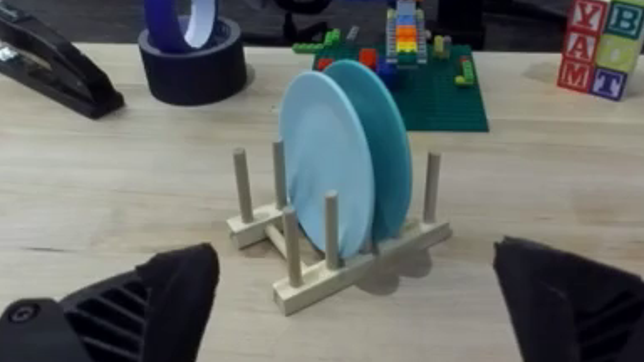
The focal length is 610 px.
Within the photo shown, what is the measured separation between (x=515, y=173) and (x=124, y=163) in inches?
12.13

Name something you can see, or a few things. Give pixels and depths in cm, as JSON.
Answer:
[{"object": "small wooden dish rack", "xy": [337, 257], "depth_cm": 36.8}]

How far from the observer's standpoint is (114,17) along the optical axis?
9.489 ft

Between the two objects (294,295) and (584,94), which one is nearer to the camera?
(294,295)

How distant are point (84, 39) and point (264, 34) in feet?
3.012

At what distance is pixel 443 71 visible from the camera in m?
0.593

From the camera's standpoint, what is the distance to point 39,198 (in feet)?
1.537

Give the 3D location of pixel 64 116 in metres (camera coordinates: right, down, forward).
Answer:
(-0.228, -0.057, 0.561)

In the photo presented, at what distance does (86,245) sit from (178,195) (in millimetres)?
74

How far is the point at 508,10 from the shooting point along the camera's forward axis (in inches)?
104.93

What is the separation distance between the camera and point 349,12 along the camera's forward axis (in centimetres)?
230.9

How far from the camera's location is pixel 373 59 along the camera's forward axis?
0.575 metres

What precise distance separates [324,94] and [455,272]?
14.2cm

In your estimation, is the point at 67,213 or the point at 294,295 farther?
the point at 67,213

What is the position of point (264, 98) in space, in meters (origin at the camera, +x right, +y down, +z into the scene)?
(-0.053, -0.076, 0.575)

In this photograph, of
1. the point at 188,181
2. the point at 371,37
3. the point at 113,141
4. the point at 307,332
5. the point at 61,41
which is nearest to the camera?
the point at 307,332

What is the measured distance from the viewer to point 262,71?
2.024 ft

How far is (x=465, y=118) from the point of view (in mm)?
527
